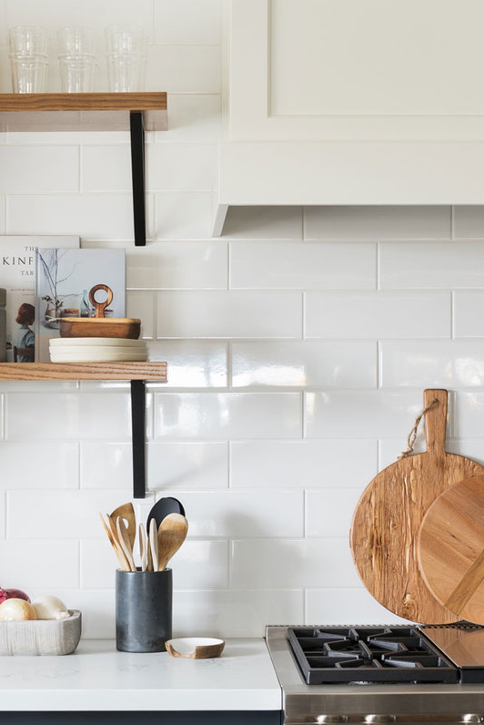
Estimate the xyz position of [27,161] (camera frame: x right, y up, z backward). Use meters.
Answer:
(-0.48, 0.45, -2.53)

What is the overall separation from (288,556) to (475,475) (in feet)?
1.45

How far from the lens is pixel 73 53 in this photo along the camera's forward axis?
236 cm

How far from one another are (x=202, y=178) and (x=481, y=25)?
0.72 m

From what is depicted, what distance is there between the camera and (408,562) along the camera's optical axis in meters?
2.52

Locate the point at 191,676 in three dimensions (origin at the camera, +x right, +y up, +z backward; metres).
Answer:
(-0.09, -0.58, -2.14)

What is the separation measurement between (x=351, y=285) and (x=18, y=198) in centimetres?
77

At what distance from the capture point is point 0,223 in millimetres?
2526

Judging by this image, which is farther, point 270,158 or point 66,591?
point 66,591

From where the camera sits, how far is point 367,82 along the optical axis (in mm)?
2113

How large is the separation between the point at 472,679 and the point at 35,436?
3.44 ft

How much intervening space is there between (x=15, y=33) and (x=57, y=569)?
3.79 ft

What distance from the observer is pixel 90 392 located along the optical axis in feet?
8.32

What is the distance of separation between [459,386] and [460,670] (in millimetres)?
690

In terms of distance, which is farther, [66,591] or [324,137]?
[66,591]

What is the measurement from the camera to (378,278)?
2550 millimetres

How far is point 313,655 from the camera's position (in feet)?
7.32

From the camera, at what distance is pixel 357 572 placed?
254 cm

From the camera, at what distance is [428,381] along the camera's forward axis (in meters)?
2.55

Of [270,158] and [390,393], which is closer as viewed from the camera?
[270,158]

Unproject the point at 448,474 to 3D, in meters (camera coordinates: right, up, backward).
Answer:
(0.45, -0.24, -2.53)
